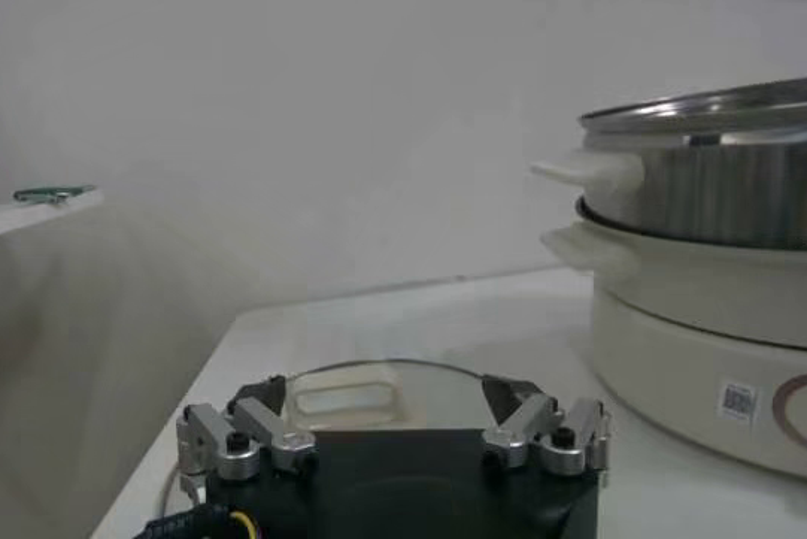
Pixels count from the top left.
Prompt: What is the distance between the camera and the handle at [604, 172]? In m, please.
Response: Roughly 0.309 meters.

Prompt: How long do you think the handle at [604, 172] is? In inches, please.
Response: Somewhere around 3.0 inches.

